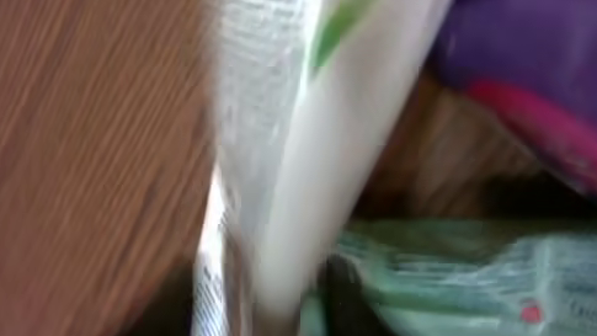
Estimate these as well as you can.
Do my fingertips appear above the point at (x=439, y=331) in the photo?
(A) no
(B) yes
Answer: (B) yes
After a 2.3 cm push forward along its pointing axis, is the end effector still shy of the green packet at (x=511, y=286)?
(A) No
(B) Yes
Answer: (A) No
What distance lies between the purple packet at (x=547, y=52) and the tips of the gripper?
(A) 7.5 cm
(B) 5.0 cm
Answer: (A) 7.5 cm
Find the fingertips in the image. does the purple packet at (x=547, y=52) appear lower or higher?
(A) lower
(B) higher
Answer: (B) higher
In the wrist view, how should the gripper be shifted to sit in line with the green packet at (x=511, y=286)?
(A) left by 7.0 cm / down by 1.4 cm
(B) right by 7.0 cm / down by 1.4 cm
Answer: (B) right by 7.0 cm / down by 1.4 cm
